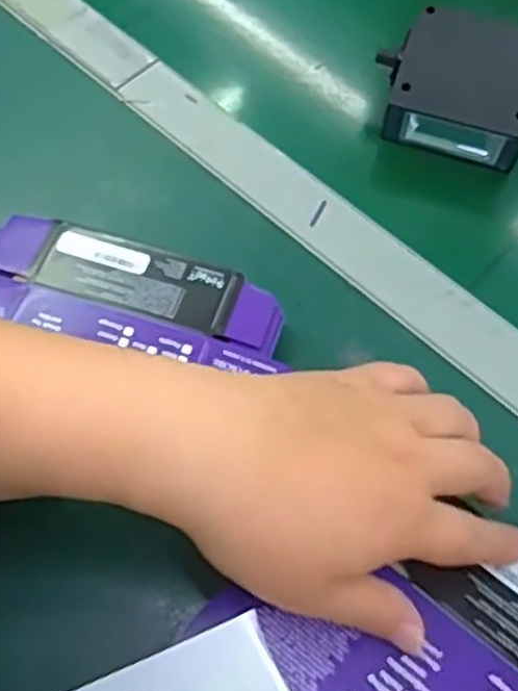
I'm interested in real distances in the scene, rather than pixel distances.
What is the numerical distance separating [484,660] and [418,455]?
3.47 inches

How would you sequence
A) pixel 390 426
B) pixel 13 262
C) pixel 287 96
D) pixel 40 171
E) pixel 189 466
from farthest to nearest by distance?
1. pixel 287 96
2. pixel 40 171
3. pixel 13 262
4. pixel 390 426
5. pixel 189 466

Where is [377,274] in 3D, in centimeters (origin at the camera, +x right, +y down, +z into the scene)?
(6.8, -4.1, 45.5)

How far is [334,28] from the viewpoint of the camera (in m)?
1.588

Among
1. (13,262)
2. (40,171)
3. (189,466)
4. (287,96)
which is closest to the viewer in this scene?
(189,466)

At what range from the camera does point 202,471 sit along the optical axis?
27.6cm

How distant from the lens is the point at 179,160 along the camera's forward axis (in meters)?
0.489

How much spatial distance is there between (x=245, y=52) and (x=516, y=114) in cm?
134.8

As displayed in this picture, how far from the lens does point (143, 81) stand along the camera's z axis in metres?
0.510

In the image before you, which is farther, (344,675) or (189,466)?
(344,675)

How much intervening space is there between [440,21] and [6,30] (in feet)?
0.954

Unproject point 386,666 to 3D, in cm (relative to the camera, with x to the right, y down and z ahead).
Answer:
(4.9, 12.3, 31.8)

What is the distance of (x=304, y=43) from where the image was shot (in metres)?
1.611

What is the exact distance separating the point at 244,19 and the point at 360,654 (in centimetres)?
158.1

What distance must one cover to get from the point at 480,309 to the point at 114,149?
0.245m

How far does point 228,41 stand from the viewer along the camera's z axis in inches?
66.24

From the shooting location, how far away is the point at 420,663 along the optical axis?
32.0 centimetres

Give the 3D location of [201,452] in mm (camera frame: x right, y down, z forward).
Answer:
(-20, 36, 277)

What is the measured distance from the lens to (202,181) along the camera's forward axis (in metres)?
0.482

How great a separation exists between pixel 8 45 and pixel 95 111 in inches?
3.31

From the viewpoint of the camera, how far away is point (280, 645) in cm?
32.2

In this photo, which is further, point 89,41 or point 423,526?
point 89,41

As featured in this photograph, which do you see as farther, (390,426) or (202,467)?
(390,426)
